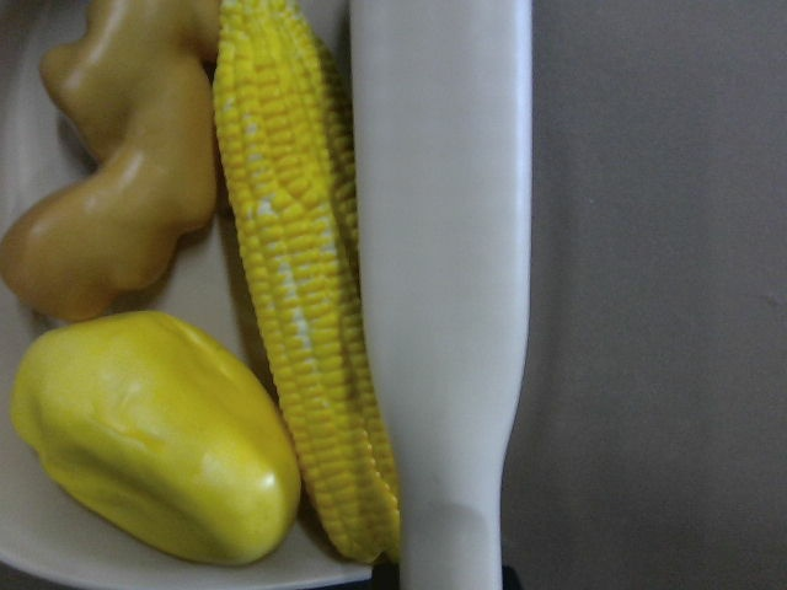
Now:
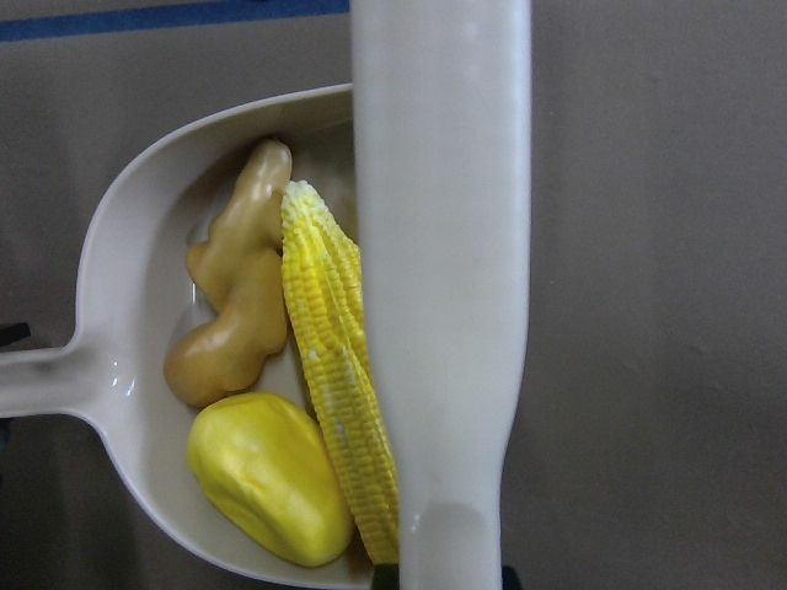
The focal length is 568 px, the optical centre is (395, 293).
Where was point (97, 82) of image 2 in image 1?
out of view
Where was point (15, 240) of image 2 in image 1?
out of view
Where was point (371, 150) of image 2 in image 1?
moved
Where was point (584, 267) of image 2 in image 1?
[626, 185]
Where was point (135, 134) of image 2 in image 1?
out of view
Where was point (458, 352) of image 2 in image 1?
moved
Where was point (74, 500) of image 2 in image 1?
out of view
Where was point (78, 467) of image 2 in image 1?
out of view
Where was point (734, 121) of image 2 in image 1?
out of view
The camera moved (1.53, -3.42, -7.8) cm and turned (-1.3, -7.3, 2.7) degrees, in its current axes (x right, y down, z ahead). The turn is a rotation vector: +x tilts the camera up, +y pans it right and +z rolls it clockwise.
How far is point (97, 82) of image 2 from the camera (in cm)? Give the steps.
Same point in image 1: out of view, so can't triangulate
Depth ≈ 28.0 cm
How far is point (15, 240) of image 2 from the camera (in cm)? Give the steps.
Same point in image 1: out of view, so can't triangulate
Depth ≈ 30.4 cm
